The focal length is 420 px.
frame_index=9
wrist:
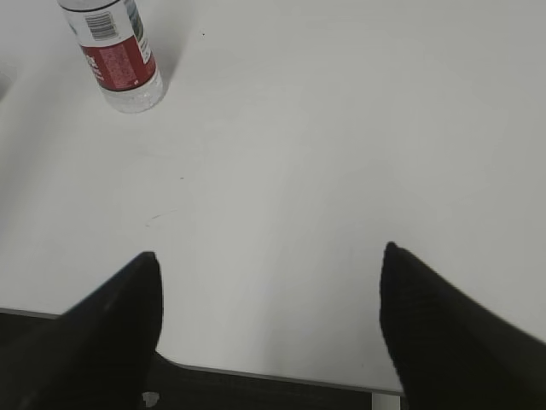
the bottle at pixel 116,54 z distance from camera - 38.7 centimetres.
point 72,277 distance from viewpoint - 34.8 centimetres.
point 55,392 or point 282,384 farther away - Point 282,384.
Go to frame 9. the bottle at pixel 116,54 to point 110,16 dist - 3.6 centimetres.
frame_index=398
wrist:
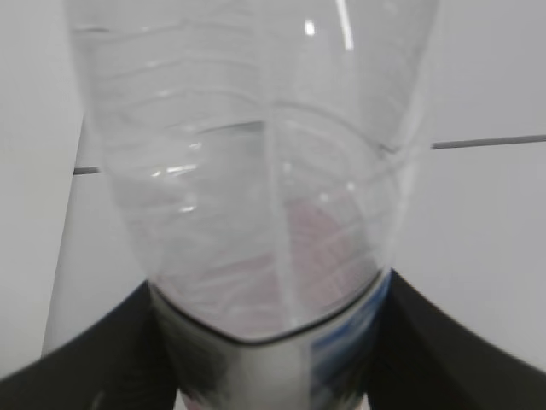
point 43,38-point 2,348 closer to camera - Point 2,348.
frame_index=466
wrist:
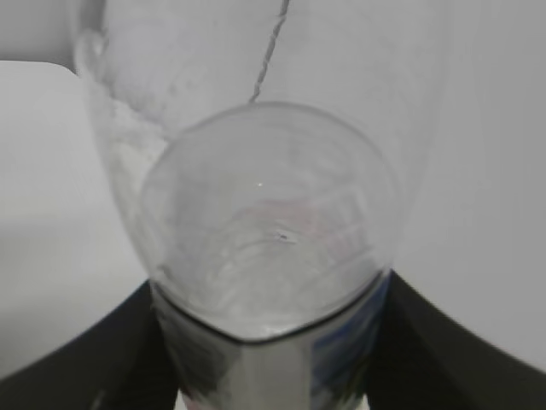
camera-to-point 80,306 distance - 31.1 centimetres.
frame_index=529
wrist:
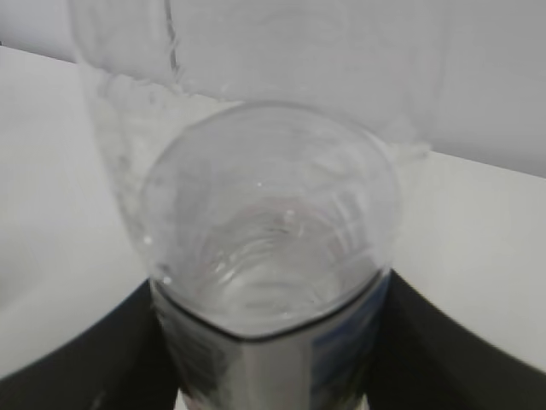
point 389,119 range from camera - 41.7 centimetres.
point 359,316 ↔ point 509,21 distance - 30.3 centimetres.
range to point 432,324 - 8.0 centimetres.
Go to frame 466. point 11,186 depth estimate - 40.5 centimetres.
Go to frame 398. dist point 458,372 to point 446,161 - 34.7 centimetres.
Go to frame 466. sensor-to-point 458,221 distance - 36.8 centimetres.
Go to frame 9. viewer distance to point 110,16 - 36.0 centimetres.
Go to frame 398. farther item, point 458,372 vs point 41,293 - Point 41,293.
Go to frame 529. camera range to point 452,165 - 35.7 centimetres.
